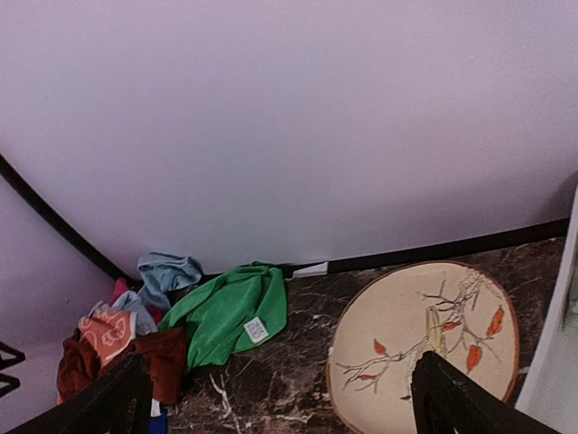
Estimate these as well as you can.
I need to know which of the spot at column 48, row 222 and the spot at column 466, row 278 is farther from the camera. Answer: The spot at column 48, row 222 is further away.
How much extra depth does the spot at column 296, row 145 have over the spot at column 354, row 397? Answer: Close to 0.056 m.
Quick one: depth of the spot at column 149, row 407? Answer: Looks like 0.091 m.
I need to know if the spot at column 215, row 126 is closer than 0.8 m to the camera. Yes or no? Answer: Yes
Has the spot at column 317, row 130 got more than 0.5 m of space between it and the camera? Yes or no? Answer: No
